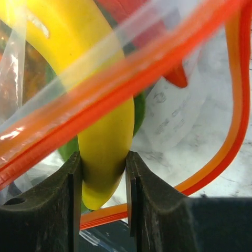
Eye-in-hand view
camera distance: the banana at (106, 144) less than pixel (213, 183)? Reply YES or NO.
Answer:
YES.
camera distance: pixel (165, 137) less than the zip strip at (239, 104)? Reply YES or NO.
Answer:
NO.
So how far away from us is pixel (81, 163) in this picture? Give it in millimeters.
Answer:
About 124 millimeters.
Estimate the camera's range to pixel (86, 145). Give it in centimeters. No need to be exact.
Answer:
About 12 centimeters.
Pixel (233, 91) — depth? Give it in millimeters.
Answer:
About 179 millimeters.
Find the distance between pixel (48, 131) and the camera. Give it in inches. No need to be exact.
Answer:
About 4 inches.
